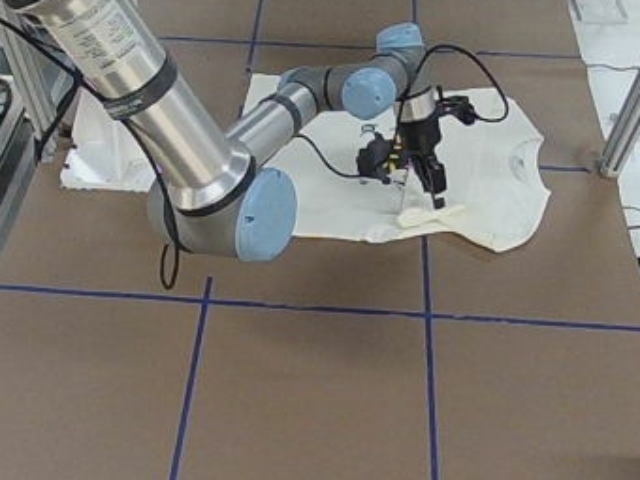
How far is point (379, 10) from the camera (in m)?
1.791
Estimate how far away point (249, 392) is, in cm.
114.6
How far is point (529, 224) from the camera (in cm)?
135.7
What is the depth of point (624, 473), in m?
1.063
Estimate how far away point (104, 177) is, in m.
1.411
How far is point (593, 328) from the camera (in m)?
1.222
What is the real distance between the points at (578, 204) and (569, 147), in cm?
17.3
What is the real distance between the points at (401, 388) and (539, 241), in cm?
43.8
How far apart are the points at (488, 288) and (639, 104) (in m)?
0.443
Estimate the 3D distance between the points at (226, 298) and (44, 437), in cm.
38.9
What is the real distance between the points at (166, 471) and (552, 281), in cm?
76.9
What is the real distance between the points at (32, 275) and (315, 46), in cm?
90.3
